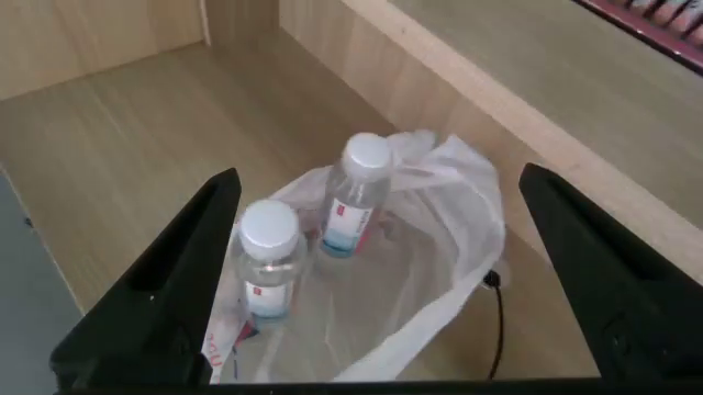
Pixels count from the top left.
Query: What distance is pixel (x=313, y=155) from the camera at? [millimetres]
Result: Somewhere near 480 mm.
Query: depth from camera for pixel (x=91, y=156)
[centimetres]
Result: Around 42.3 cm.
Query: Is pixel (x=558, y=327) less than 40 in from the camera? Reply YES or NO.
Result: YES.
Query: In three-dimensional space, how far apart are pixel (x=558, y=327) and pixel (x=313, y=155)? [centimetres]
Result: Straight line: 36.9 cm.
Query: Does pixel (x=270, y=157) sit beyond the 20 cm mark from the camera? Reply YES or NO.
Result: YES.
